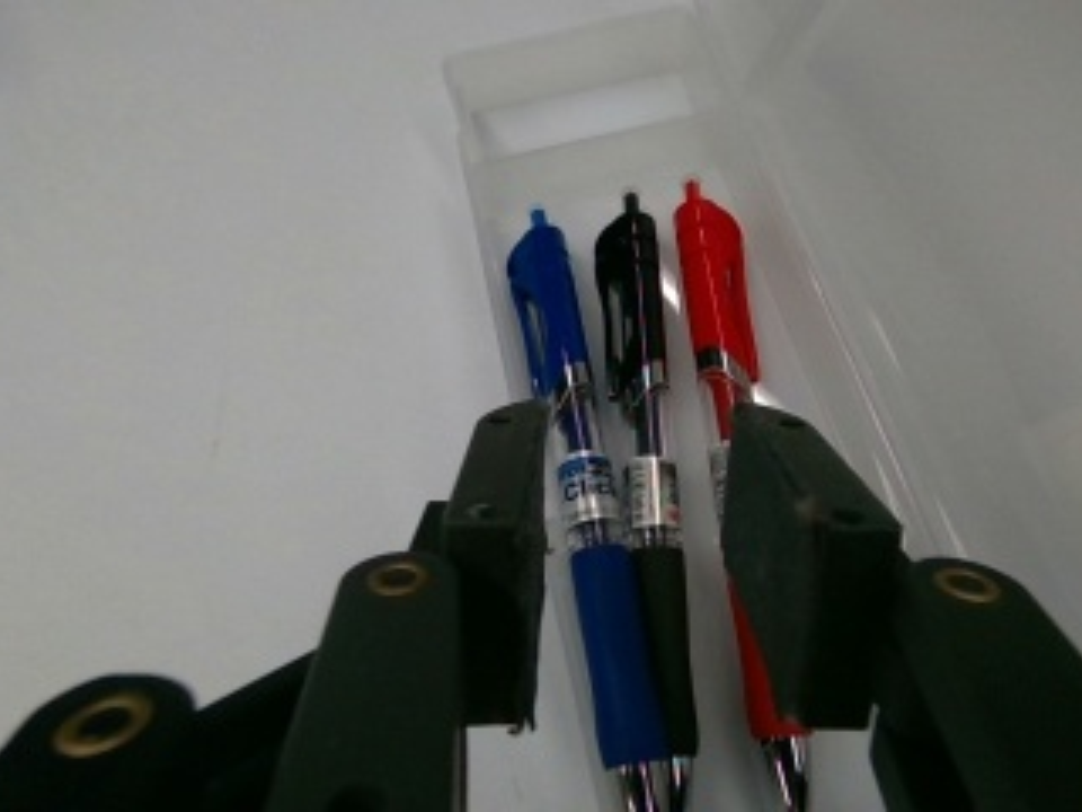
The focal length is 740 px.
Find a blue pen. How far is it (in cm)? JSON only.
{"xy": [542, 279], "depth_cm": 17.8}
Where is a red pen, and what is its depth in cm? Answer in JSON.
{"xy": [704, 228], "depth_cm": 18.2}
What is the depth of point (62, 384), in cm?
19.1
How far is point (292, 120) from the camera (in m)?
0.226
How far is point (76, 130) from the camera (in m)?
0.233
